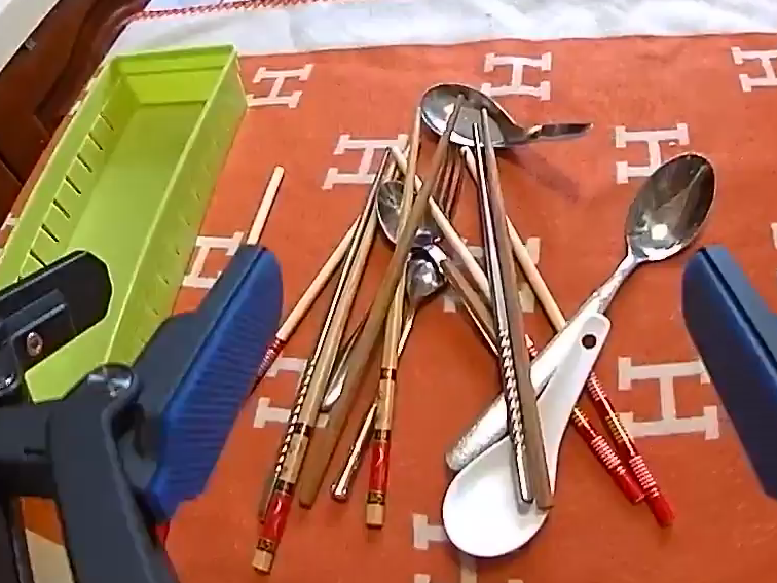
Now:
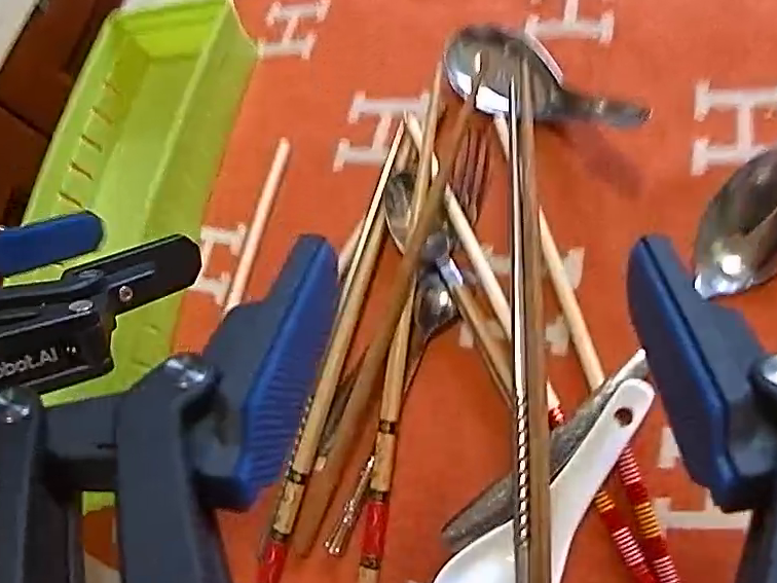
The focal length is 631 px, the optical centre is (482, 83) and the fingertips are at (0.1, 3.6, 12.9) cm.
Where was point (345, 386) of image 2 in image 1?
[346, 347]
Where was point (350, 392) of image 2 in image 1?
[352, 351]
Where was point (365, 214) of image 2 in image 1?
[358, 218]
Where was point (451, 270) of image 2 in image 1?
[438, 255]
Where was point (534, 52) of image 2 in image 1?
[492, 106]
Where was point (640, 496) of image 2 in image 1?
[607, 409]
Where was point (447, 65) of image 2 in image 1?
[423, 112]
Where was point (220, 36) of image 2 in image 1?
[222, 85]
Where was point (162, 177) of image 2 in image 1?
[172, 190]
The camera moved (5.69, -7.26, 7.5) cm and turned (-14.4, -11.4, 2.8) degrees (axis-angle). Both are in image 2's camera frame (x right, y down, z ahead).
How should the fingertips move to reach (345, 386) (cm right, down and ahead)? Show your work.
Same point in image 1: (346, 347)
Lens distortion: noticeable, but triangulation still works here
Corrected for the turn = (346, 347) rotated by (14.4, 11.4, -2.8) degrees = (487, 174)
Shift in y = 174 - 386 = -212 px
Pixels from centre = 174 - 83 = 91 px
Depth = (focal length × move down - pixels from centre × move ahead) / shift = (631 × (-7.26) - 91 × 7.5) / (-212) = (-4581.06 - 682.5) / (-212) = -5263.56 / (-212) = 24.8 cm
Right of the camera ≈ -6.0 cm
Down from the camera ≈ 13.2 cm
From the fingertips = (right, down, depth) - fingertips = (-6.0, 13.2, 24.8) - (0.1, 3.6, 12.9) = (-6.1, 9.6, 11.9) cm
If I closed now, would that point be between the fingertips? no
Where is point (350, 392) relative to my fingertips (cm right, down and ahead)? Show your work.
Same point in image 1: (352, 351)
Lens distortion: noticeable, but triangulation still works here
Corrected for the turn = (352, 351) rotated by (14.4, 11.4, -2.8) degrees = (493, 178)
Shift in y = 178 - 392 = -214 px
Pixels from centre = 178 - 83 = 95 px
Depth = (focal length × move down - pixels from centre × move ahead) / shift = (631 × (-7.26) - 95 × 7.5) / (-214) = (-4581.06 - 712.5) / (-214) = -5293.56 / (-214) = 24.7 cm
Right of the camera ≈ -5.7 cm
Down from the camera ≈ 13.4 cm
From the fingertips = (right, down, depth) - fingertips = (-5.7, 13.4, 24.7) - (0.1, 3.6, 12.9) = (-5.8, 9.8, 11.8) cm
If I closed now, would that point be between the fingertips? no
